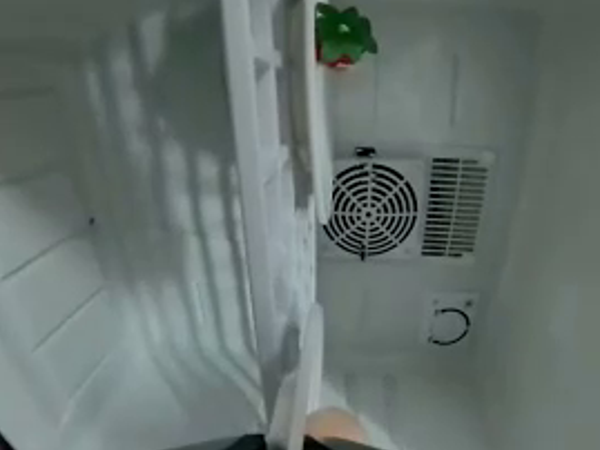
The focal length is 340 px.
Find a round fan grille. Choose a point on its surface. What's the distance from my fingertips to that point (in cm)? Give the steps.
Where the fingertips would meet: at (301, 431), depth ≈ 11.0 cm
Round fan grille: at (375, 203), depth ≈ 26.0 cm
Ahead = object depth - fingertip depth = 26.0 - 11.0 = 15.0 cm
Right of the fingertips ≈ 7.0 cm
Down from the fingertips ≈ -11.2 cm
Distance = sqrt(ahead^2 + right^2 + down^2) = sqrt(15.0^2 + 7.0^2 + (-11.2)^2) = 20.0 cm
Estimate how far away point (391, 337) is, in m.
0.333
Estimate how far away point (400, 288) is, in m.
0.304
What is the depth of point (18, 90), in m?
0.196
